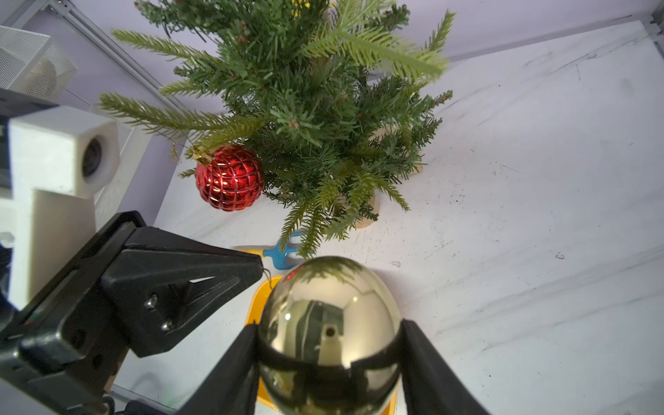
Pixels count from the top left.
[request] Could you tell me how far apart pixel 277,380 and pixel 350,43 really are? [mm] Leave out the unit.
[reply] 180
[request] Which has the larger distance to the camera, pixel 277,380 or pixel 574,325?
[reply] pixel 574,325
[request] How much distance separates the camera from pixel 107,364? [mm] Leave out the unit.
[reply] 129
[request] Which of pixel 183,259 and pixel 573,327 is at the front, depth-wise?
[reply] pixel 183,259
